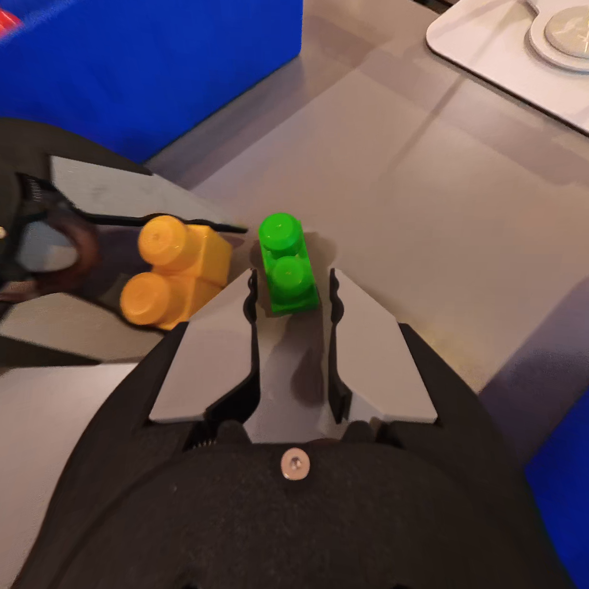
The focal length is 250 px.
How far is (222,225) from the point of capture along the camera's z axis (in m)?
0.159

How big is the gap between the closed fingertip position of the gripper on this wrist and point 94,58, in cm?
18.1

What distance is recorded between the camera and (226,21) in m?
0.186

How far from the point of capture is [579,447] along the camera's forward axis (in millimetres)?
124

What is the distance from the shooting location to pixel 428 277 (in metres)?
0.177

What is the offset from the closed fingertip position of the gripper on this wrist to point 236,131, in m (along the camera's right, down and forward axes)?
(-0.054, -0.138, 0.078)

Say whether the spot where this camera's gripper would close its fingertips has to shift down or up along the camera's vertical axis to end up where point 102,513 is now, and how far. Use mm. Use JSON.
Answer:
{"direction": "down", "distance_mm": 55}

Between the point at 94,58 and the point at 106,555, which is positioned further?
the point at 94,58

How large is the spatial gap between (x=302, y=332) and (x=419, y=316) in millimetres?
82

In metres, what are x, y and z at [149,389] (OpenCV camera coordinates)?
(-0.040, 0.026, 0.068)

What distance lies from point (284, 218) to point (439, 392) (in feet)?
0.405

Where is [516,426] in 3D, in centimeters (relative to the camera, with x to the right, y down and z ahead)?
(13.3, 7.9, 14.8)

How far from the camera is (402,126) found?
21.6cm

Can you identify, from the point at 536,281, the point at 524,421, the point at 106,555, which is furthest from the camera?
the point at 536,281

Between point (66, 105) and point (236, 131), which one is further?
point (236, 131)

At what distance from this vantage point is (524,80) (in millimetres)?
214

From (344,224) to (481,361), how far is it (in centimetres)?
13.2

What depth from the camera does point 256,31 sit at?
206 mm

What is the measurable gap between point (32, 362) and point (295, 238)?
0.142 metres

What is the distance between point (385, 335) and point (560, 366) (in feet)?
0.504

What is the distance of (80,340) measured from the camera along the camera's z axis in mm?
120

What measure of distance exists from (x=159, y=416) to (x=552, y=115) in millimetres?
339

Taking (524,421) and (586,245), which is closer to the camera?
(524,421)

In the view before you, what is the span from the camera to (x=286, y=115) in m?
0.231

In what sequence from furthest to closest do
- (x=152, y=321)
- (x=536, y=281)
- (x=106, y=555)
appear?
(x=536, y=281), (x=152, y=321), (x=106, y=555)

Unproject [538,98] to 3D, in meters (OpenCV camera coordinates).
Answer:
(0.206, -0.165, 0.208)

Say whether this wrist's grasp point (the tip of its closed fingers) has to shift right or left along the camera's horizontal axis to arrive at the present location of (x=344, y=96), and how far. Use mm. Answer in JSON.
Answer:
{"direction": "right", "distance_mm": 47}
